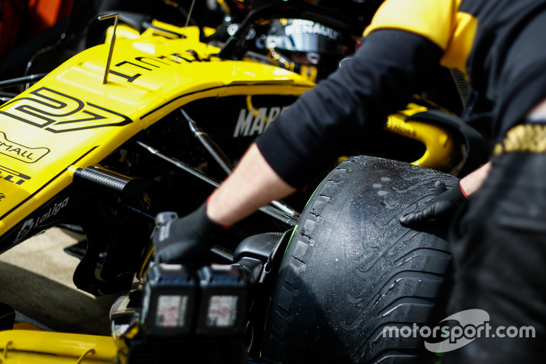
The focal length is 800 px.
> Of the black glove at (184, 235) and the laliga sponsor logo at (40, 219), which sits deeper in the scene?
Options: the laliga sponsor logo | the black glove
the laliga sponsor logo
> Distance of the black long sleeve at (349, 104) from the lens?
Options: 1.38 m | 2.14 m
1.38 m
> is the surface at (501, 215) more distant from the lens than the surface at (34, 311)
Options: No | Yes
No
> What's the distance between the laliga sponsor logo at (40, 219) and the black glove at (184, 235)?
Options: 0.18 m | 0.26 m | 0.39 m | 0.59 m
0.59 m
